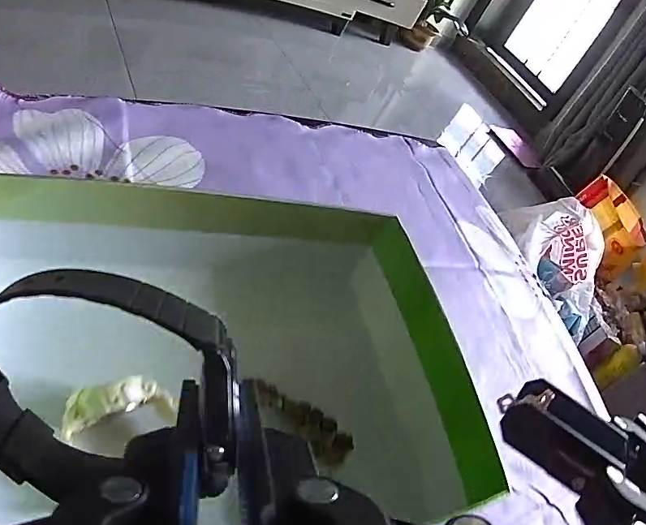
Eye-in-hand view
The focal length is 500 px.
[request] Quick one: depth of pixel <514, 225>?
[reply] 122.2cm
[request] Between pixel <268, 152> and pixel <596, 254>, what's closest to the camera?
[reply] Pixel <268, 152>
[request] For this image, determine the depth of pixel <227, 35>.
[reply] 160.4cm
[request] Say the depth of pixel <131, 157>.
[reply] 37.3cm
[request] Tell me the distance from the viewpoint to pixel <210, 116>.
[reply] 45.7cm
[request] Find the distance between pixel <210, 116> and pixel <514, 225>.
[reply] 97.6cm
[request] From where this photo was taken, how far away is pixel <464, 62>?
[reply] 277.2cm
